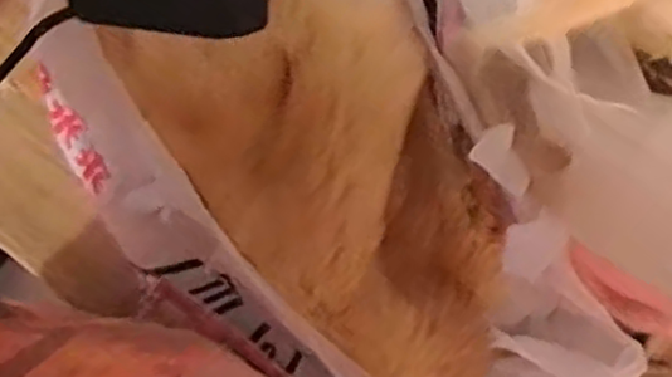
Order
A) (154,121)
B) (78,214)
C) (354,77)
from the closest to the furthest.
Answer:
(354,77)
(154,121)
(78,214)

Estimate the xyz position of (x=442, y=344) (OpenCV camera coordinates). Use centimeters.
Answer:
(5.1, 7.4, 40.2)

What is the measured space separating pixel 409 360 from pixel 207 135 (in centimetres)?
13.9

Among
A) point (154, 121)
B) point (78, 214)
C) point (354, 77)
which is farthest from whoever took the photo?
point (78, 214)

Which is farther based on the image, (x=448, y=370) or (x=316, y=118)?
(x=448, y=370)

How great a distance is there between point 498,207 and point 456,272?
0.038 meters

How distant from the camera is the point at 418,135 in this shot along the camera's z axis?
0.388 metres

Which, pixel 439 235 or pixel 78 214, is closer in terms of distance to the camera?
pixel 439 235

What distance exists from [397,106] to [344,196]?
0.146 feet

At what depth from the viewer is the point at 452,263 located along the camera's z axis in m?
0.409

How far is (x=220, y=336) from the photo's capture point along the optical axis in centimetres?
37.6

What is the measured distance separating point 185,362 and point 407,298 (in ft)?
0.368

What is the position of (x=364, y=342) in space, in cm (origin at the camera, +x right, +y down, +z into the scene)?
(1.3, 7.0, 38.5)

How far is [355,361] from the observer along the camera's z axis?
1.264ft

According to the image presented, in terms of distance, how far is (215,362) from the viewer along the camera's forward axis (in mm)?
343

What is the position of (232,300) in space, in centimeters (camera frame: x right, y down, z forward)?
(-5.1, 5.6, 42.4)

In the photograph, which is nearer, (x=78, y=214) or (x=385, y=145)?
(x=385, y=145)

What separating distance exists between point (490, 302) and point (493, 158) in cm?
9.5

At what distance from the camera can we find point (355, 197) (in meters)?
0.360

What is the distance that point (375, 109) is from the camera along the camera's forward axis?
35.2 cm

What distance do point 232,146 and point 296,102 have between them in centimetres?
3.8

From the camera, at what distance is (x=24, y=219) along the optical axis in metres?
0.520

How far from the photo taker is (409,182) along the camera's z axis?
394 mm
